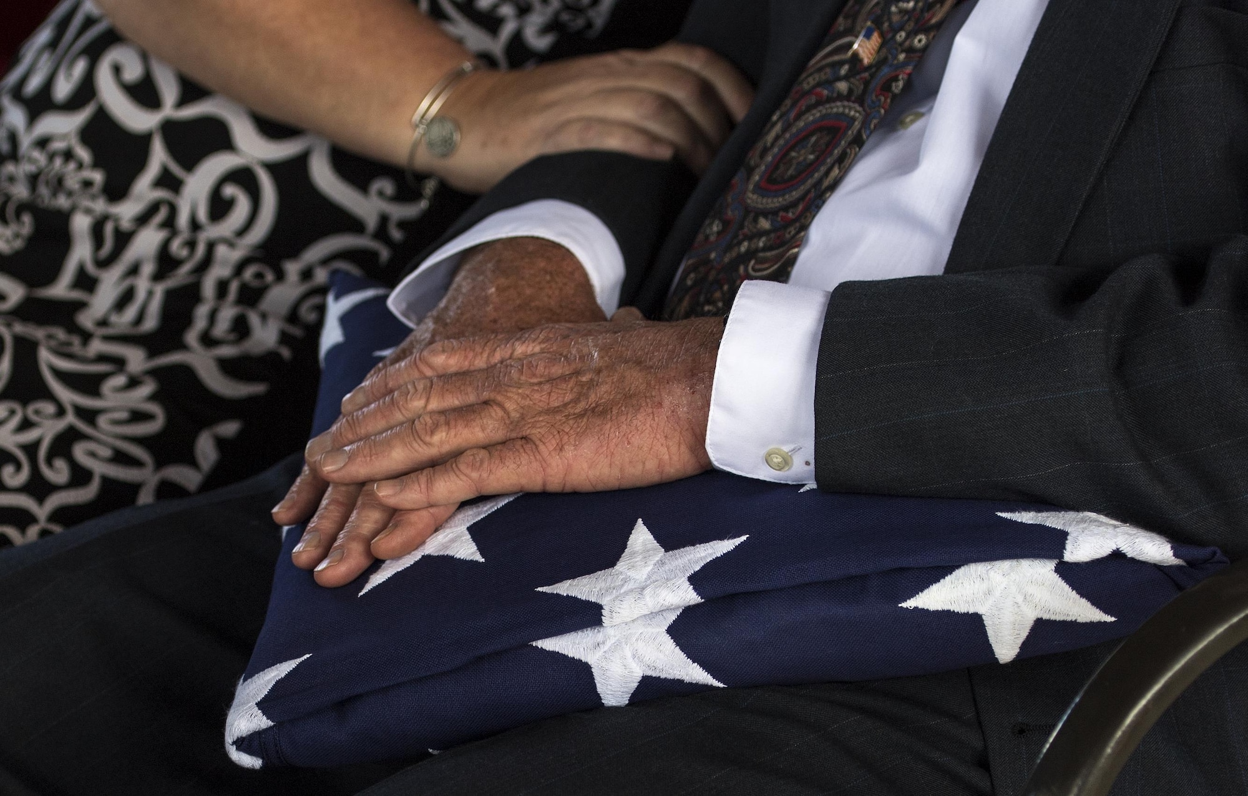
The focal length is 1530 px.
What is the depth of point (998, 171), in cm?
60.4
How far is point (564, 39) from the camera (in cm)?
93.0
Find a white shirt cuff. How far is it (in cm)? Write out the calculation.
Position in the image: (519, 224)
Edges: (392, 292), (611, 234)
Span in the image = sqrt((611 - 392)^2 + (292 - 234)^2) = 227 px
Real span ≈ 11.0 cm
Depth = focal length * real span / span in the image = 1530 * 11.0 / 227 = 74.1 cm
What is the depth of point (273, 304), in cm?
87.7
